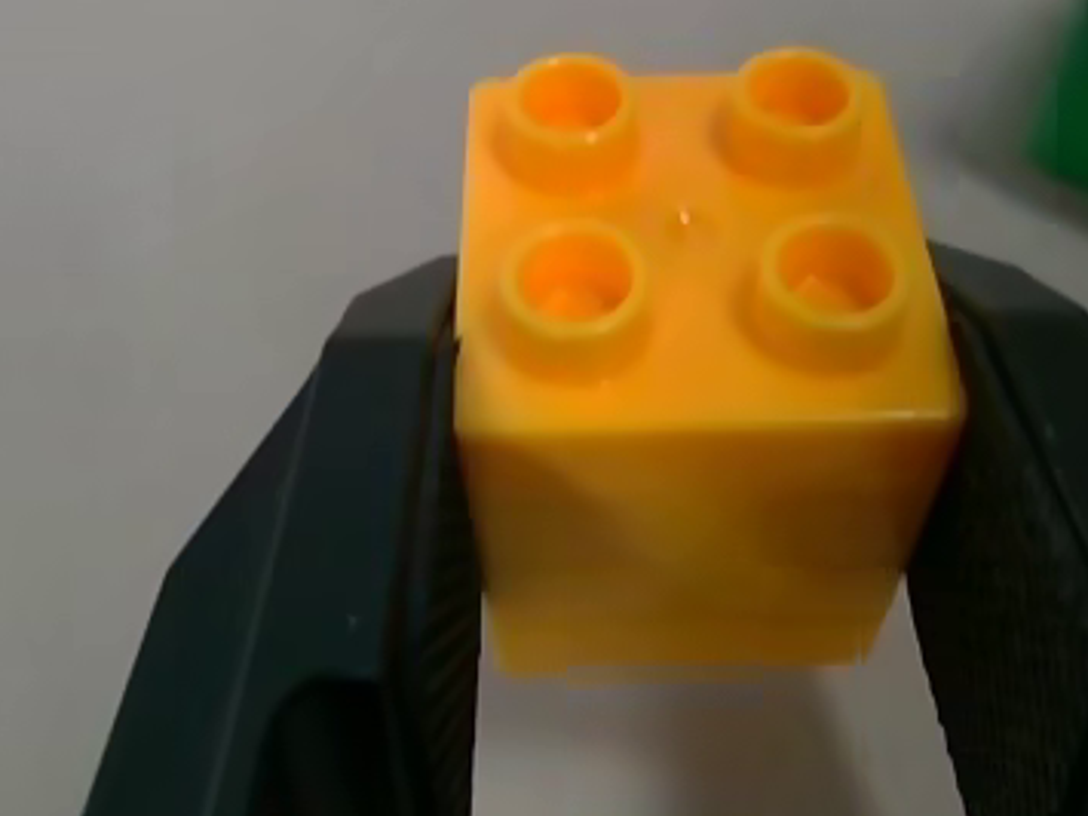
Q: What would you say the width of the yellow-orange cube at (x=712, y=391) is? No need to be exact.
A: 0.03 metres
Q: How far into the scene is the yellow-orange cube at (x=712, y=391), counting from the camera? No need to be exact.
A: 0.07 metres
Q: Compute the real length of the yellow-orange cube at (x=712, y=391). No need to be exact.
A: 0.05 metres
